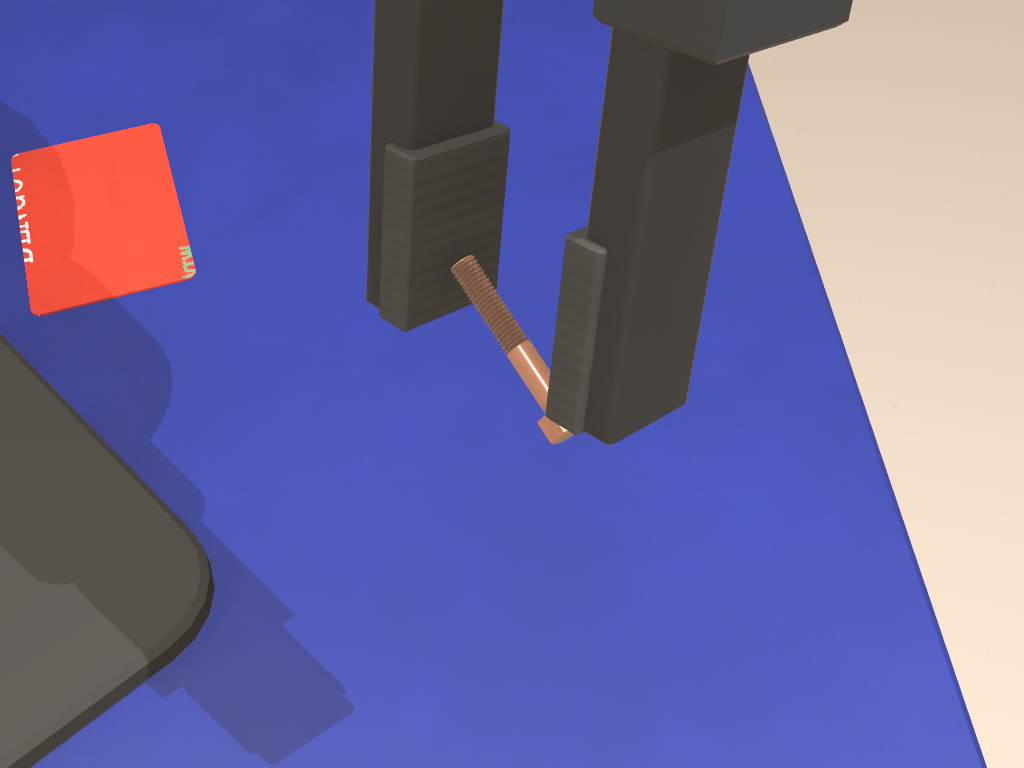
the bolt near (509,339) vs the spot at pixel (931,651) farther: The spot at pixel (931,651).
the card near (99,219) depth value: 468 millimeters.
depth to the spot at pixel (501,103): 503 millimeters.
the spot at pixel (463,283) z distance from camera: 237 millimeters.
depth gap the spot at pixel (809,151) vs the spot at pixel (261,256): 1436 millimeters.
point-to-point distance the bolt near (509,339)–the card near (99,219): 277 millimeters.
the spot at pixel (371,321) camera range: 433 millimeters.
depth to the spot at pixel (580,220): 460 millimeters.
